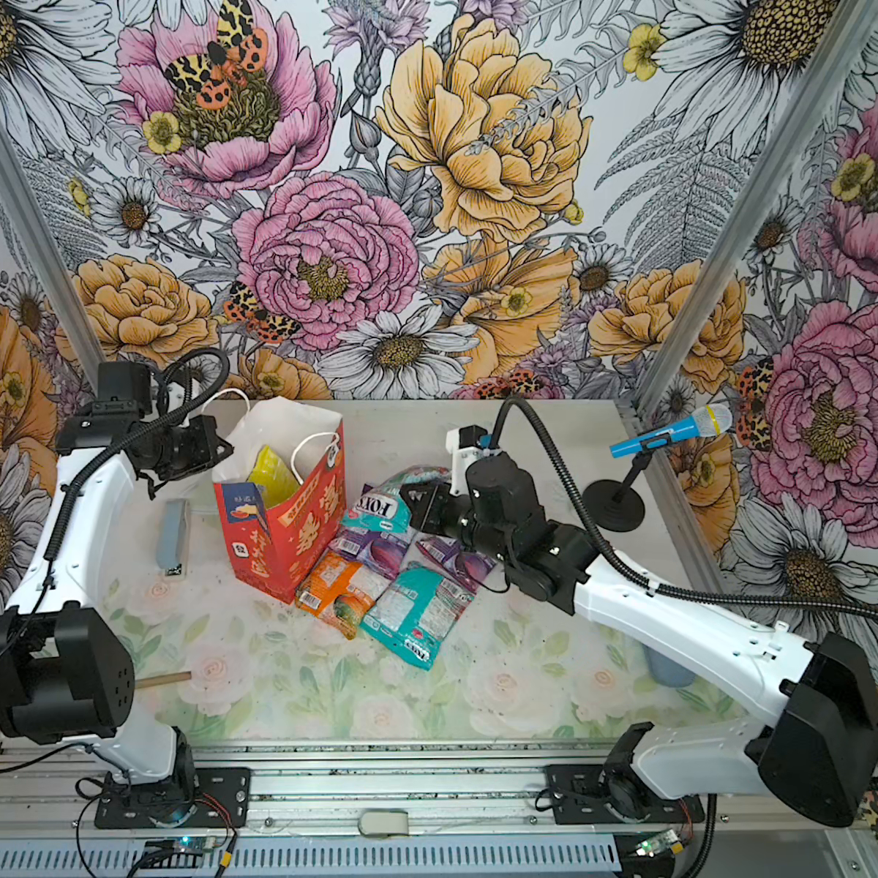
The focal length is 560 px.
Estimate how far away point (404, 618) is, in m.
0.889
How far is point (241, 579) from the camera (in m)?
0.958
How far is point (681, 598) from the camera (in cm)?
49.7
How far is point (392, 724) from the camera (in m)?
0.821
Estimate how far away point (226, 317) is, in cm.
110.6
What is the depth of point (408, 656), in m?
0.872
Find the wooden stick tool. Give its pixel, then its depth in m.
(170, 678), 0.866 m
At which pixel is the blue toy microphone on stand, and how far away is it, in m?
(611, 505), 1.049 m
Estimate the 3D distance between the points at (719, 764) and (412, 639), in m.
0.432
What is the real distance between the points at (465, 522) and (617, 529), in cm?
51.8
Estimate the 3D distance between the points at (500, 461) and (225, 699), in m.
0.564
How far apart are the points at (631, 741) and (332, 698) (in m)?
0.408
